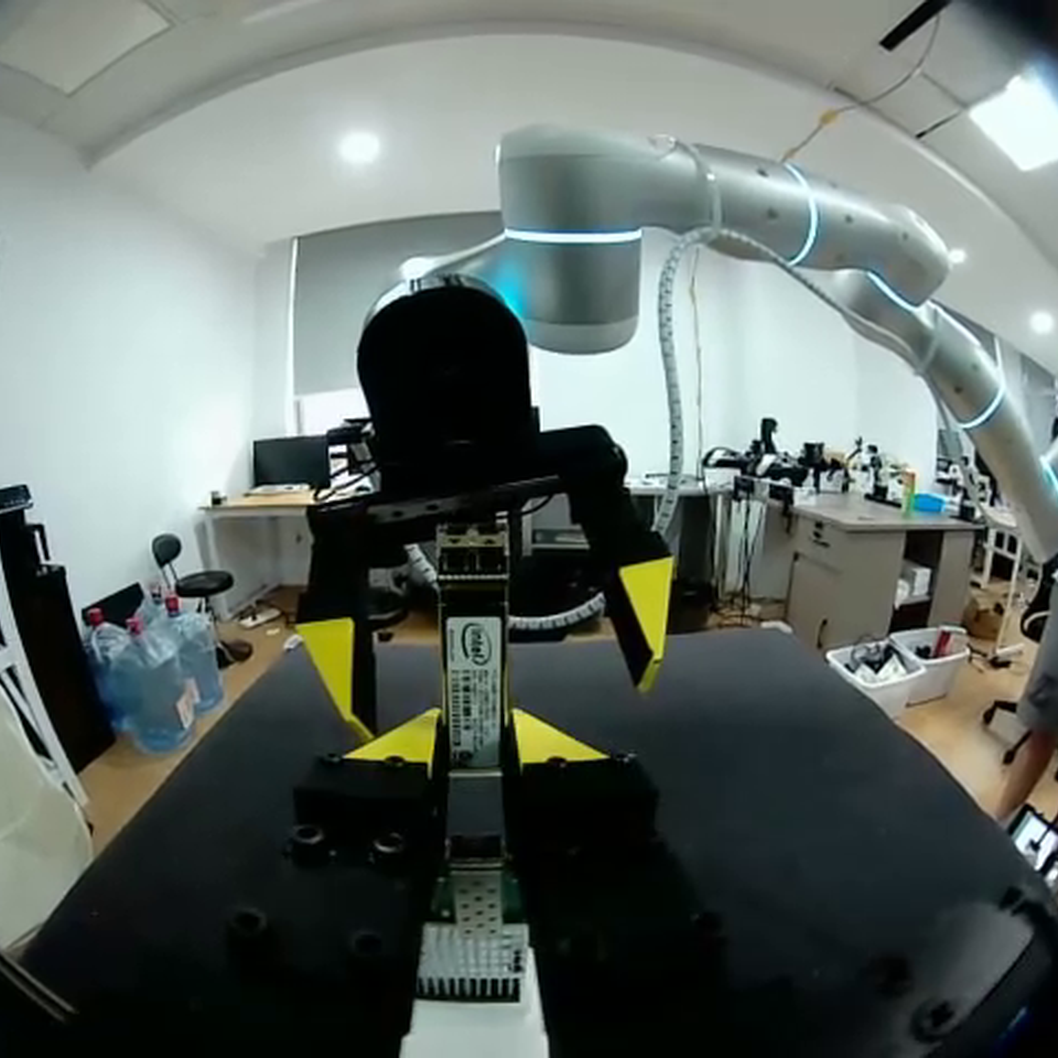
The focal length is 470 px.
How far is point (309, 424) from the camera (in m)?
3.02
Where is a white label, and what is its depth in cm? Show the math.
Location: (474, 638)
Edges: (446, 692), (501, 692)
Size in pixels = 501 - 446 = 55 px
True size: about 1.5 cm
Depth = focal length * true size / size in pixels = 470 * 1.5 / 55 = 12.8 cm
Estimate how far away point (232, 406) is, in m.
2.70
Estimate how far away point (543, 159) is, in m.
0.21
